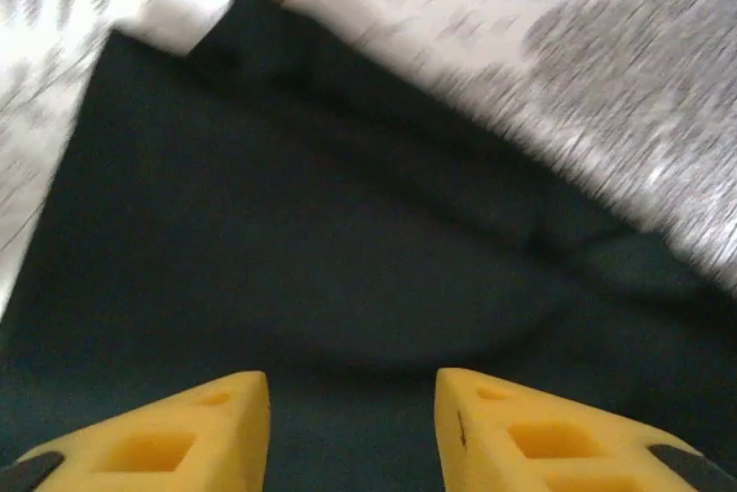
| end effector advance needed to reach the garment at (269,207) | 10.0 centimetres |
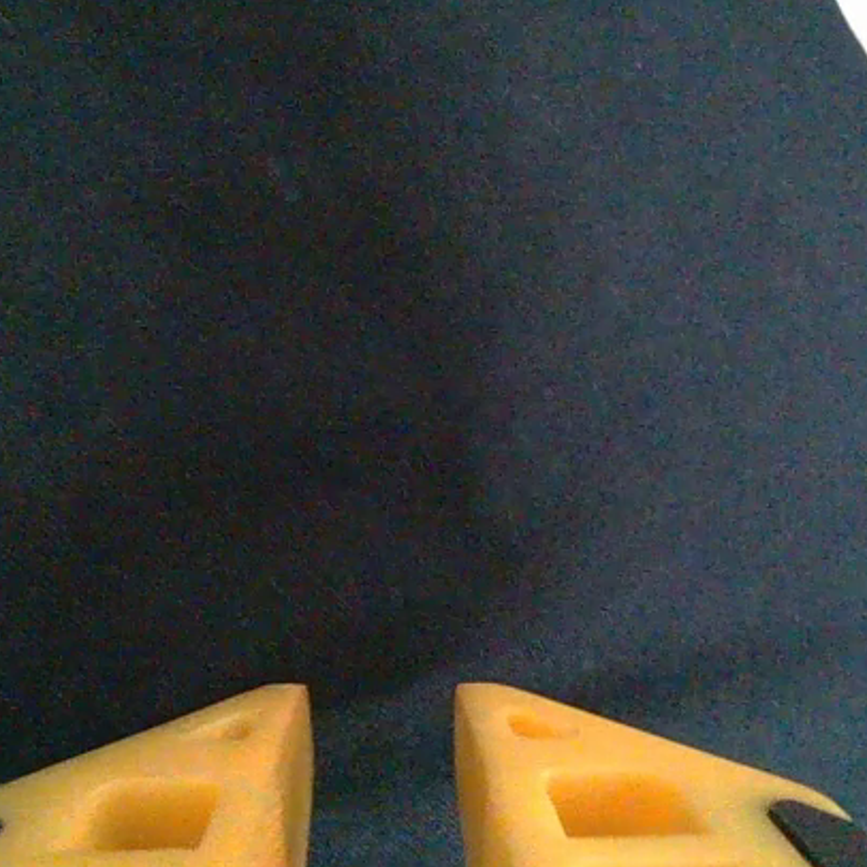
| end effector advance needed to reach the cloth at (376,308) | 2.7 centimetres |
